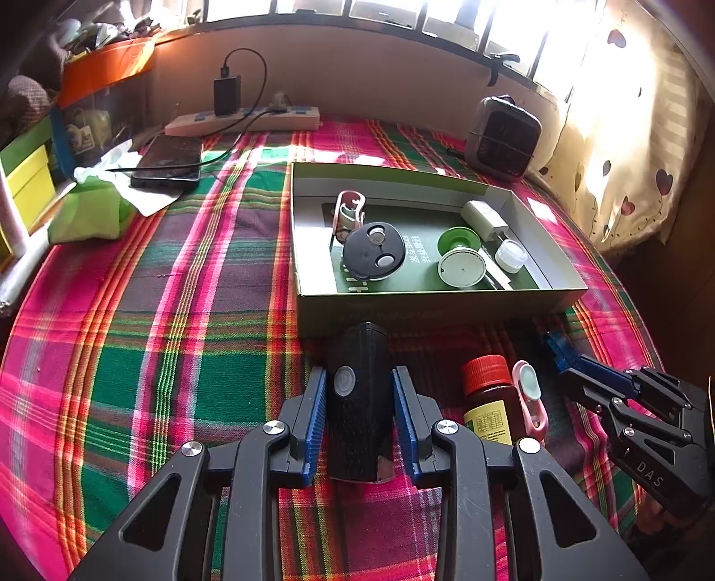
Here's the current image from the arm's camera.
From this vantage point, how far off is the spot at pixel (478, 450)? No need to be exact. 7 cm
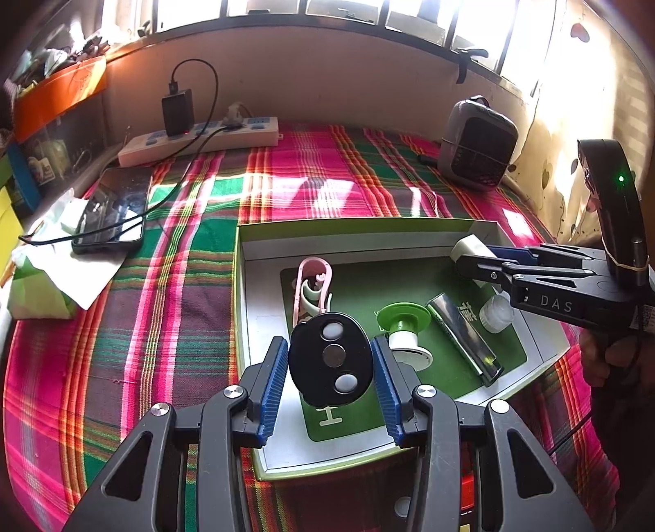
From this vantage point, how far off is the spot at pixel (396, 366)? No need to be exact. 9 cm
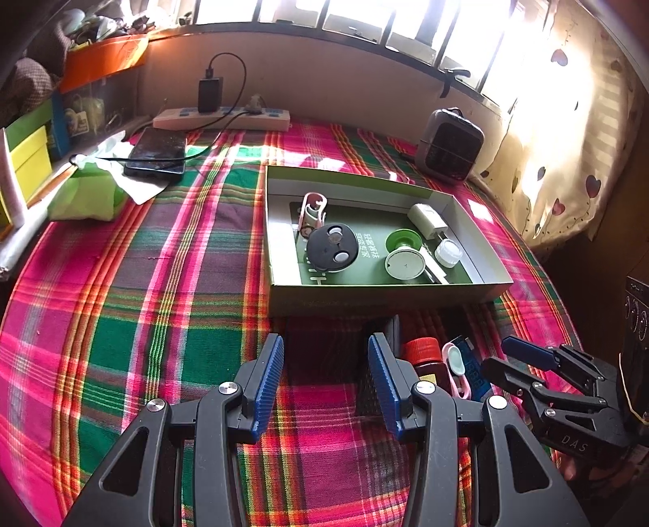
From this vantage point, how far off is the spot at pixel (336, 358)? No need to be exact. 16 cm
